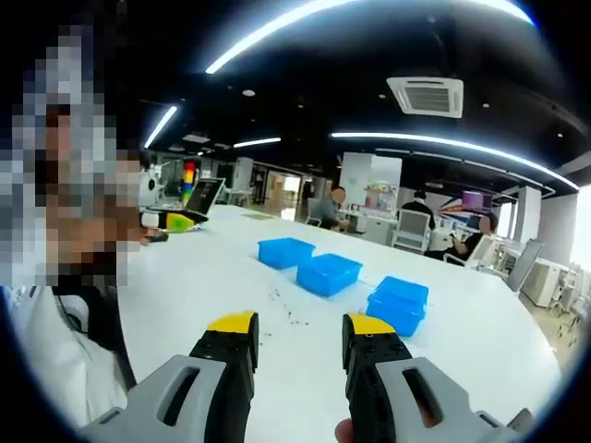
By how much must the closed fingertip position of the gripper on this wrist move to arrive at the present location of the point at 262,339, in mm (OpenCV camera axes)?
(-62, 110, 121)

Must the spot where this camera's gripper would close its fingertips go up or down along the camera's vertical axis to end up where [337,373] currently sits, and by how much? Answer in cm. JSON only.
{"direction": "down", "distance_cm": 13.3}

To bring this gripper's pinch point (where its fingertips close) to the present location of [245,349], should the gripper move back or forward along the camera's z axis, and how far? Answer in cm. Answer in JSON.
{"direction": "back", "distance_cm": 5.7}

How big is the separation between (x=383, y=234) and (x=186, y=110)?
4.517 metres

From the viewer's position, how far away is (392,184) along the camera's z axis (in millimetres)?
3680

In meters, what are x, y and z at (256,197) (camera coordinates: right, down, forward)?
(-0.981, -0.666, 4.546)

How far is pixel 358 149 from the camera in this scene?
13.786 feet

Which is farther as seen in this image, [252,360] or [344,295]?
[344,295]

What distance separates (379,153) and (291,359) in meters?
4.664

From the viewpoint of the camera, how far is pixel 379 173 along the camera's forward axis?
12.436 ft

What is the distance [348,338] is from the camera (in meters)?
0.085

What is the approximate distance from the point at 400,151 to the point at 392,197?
1.175m

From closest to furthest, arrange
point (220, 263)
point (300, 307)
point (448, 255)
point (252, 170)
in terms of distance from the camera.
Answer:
point (300, 307) < point (220, 263) < point (448, 255) < point (252, 170)

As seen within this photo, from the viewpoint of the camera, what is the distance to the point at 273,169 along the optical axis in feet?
14.858

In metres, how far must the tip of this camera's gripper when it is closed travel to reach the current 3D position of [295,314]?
0.228

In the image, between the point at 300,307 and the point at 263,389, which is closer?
the point at 263,389

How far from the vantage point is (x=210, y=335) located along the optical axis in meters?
0.077

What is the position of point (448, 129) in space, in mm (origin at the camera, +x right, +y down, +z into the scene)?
(2384, -1528, 2128)

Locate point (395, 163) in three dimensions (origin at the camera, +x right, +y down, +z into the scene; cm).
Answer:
(208.9, -132.8, 365.8)

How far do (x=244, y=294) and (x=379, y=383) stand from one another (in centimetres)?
36.0

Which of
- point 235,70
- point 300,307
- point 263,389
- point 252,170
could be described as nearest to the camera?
point 263,389

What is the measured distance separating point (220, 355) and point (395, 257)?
33.31 inches

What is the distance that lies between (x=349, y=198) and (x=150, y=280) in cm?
408.4

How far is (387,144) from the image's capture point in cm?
366.6

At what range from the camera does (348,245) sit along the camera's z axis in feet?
2.927

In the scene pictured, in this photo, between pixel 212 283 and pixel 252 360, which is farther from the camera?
pixel 212 283

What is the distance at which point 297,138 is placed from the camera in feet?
13.770
